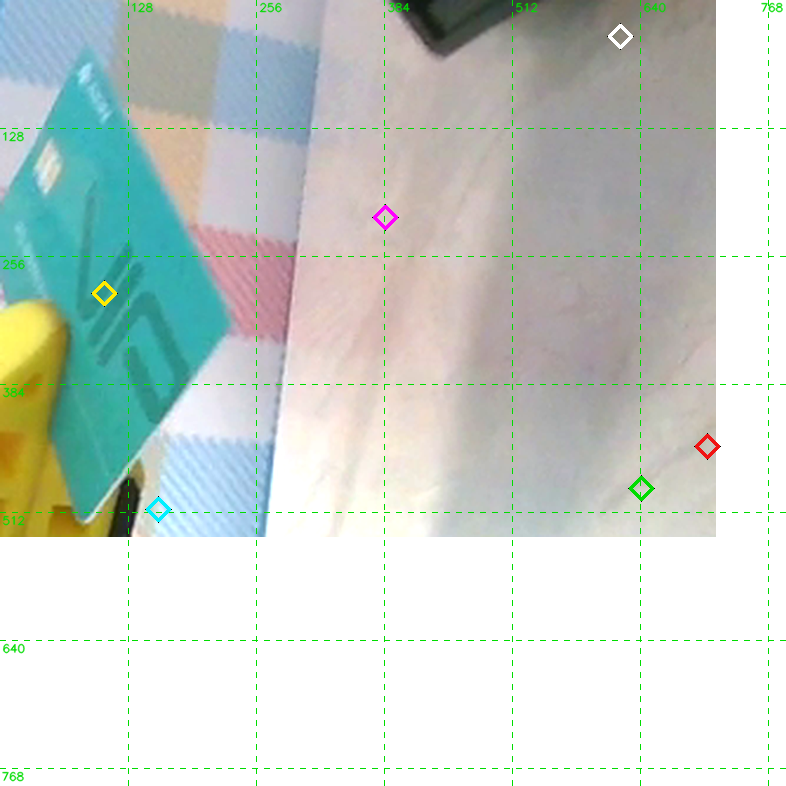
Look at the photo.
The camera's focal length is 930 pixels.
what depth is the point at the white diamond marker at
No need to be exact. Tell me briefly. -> Close to 0.38 metres.
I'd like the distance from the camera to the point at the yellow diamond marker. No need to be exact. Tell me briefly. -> Around 0.18 metres.
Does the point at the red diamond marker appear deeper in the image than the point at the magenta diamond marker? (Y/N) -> N.
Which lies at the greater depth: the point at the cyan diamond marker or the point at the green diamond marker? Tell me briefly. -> The point at the cyan diamond marker lies farther out.
